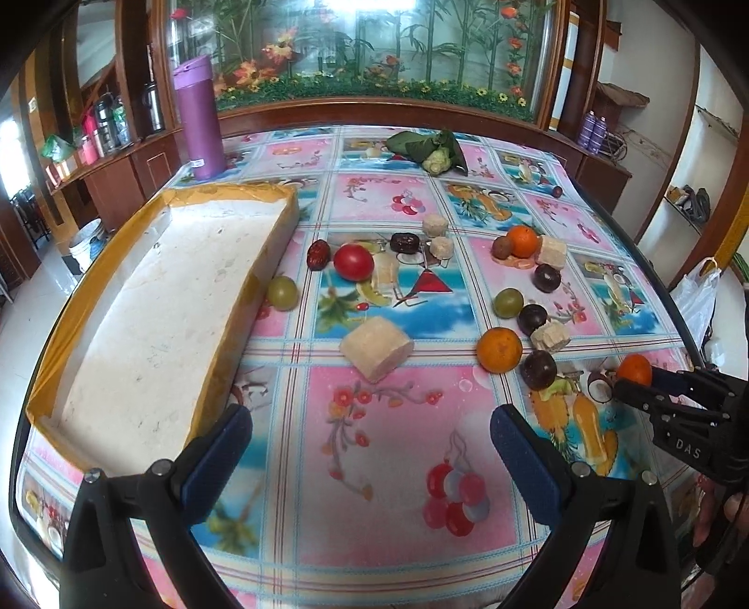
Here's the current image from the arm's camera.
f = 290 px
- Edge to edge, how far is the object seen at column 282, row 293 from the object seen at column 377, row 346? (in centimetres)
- around 6.0 cm
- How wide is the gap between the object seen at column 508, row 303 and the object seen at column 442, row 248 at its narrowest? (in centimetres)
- around 6.2 cm
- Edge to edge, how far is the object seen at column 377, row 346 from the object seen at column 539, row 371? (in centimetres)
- around 8.1 cm
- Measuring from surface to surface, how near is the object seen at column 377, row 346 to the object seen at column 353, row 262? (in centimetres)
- around 6.1 cm
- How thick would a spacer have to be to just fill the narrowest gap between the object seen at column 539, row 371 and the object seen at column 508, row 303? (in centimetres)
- around 4.1 cm
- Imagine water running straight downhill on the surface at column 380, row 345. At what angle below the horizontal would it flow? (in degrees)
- around 12°
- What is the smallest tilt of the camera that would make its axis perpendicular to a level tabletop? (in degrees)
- around 41°
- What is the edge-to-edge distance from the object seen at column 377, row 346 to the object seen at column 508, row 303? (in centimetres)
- around 8.7 cm
